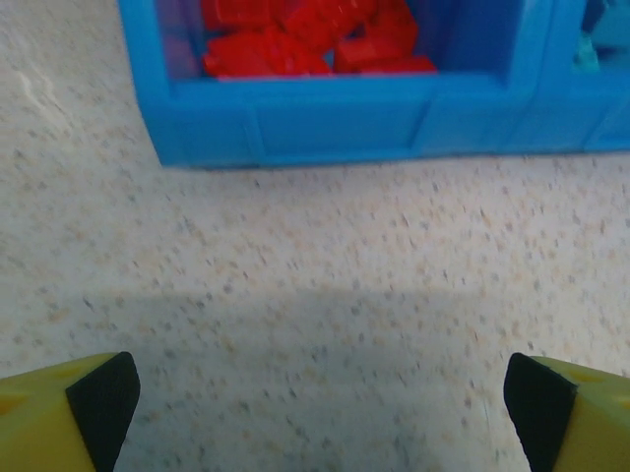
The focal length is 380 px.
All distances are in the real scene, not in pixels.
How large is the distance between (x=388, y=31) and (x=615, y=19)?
12.2 centimetres

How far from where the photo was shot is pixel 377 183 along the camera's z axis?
194mm

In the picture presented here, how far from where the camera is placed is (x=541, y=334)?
0.152 m

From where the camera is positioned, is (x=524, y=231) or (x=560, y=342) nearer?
(x=560, y=342)

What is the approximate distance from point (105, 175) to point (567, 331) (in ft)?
0.727

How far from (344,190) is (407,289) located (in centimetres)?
5.9

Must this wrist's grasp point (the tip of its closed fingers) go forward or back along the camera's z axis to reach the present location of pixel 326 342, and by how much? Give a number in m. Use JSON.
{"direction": "forward", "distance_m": 0.054}

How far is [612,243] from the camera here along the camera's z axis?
7.05 inches

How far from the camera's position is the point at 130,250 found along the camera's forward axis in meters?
0.167

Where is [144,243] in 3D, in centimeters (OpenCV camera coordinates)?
(-7.6, 0.4, 16.9)

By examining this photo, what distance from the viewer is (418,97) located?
0.149 meters

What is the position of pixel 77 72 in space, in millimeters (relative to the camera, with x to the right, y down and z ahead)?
(-149, -102, 237)

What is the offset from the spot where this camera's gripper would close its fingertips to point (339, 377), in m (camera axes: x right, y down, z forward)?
(0.008, 0.018, 0.047)

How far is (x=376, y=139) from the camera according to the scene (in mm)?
165

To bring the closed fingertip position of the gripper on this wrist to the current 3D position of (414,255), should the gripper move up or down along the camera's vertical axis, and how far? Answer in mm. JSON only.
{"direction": "up", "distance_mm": 25}

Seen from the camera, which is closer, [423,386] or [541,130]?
[423,386]

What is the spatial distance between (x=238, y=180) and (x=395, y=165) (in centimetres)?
8.1

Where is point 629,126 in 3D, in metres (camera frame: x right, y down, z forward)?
(0.143, -0.050, 0.172)

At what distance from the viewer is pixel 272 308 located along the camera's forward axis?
0.154m

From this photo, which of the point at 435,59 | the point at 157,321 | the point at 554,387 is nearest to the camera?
the point at 554,387

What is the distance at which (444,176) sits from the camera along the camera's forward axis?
19.9cm

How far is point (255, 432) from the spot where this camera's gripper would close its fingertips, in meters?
0.053

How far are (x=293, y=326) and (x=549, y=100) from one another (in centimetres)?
13.8

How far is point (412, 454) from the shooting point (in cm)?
12.7

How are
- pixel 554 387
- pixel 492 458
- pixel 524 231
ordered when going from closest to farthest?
pixel 554 387
pixel 492 458
pixel 524 231

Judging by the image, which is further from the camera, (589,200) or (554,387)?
(589,200)
